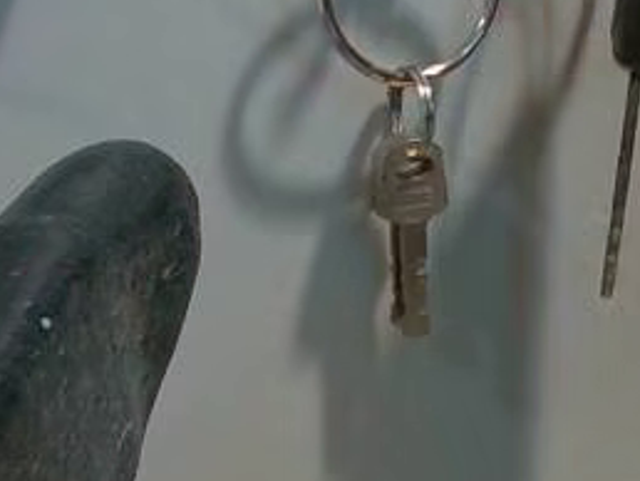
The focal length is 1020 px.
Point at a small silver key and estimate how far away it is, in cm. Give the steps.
Position in the image: (410, 164)
Opposite edges: (410, 137), (410, 335)
Size in pixels = 335 - 137 = 198 px
Actual size ≈ 4.2 cm
Depth = focal length * actual size / size in pixels = 1020 * 4.2 / 198 = 21.6 cm
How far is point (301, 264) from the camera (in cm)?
20.5
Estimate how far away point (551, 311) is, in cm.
24.3
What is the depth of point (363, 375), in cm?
21.9
